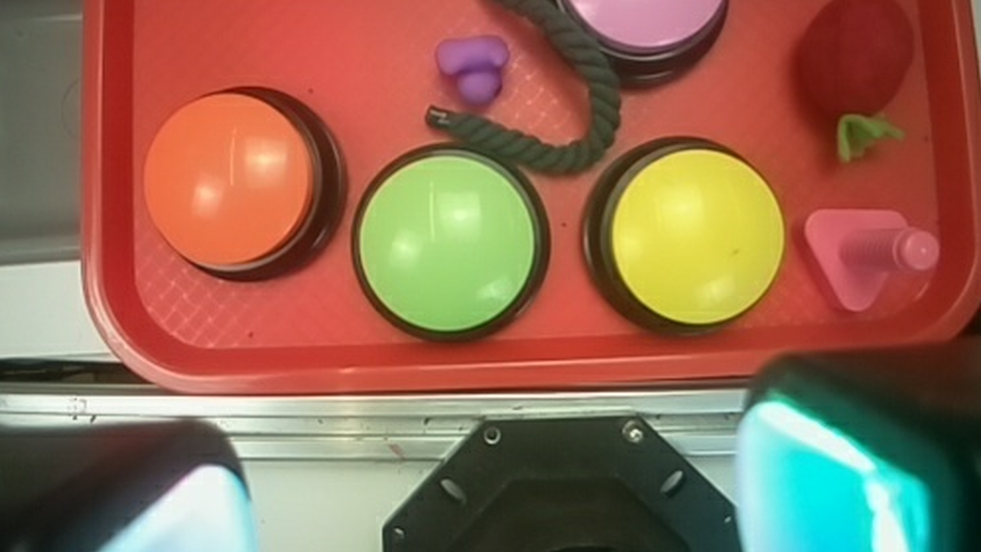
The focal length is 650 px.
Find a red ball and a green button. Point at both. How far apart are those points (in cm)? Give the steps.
Red ball: pixel (853, 48), depth ≈ 26.0 cm
Green button: pixel (450, 239), depth ≈ 25.9 cm
Difference in the image plane ≈ 18.3 cm
Depth difference = 26.0 - 25.9 = 0.1 cm
Straight-line distance = √(difference in the image plane² + depth difference²) = √(18.3² + 0.1²) = 18.3 cm
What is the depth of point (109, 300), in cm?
28.0
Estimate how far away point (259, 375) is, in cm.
27.6
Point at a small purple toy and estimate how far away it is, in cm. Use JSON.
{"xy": [477, 66], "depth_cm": 27.5}
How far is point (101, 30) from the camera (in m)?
0.29
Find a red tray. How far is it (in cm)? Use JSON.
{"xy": [142, 2], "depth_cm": 30.1}
